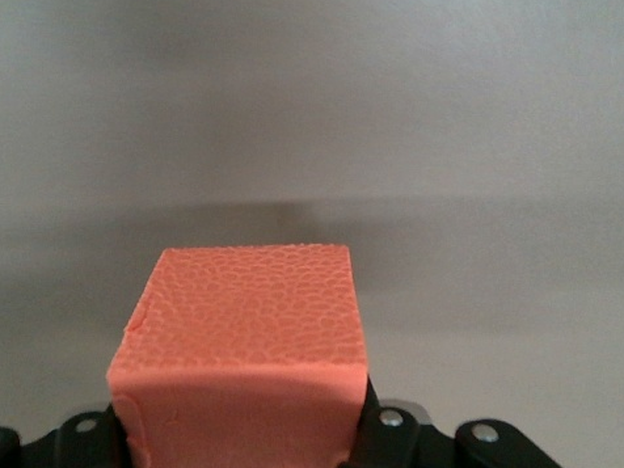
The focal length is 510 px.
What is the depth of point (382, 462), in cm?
9.6
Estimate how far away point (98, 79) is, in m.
0.20
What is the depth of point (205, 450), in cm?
11.7
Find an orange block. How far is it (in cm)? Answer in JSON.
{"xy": [237, 374], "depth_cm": 10.9}
